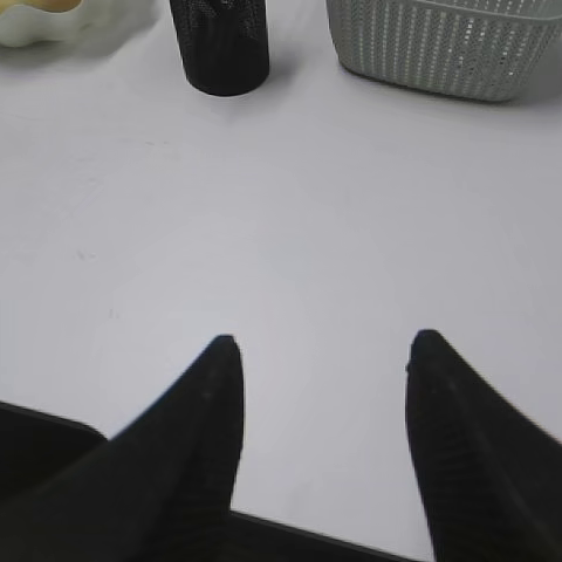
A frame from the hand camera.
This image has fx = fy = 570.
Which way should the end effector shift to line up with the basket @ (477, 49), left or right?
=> right
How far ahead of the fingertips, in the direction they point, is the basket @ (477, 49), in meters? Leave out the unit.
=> 0.37
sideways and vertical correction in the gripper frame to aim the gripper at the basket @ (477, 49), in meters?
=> right: 0.12, up: 0.04
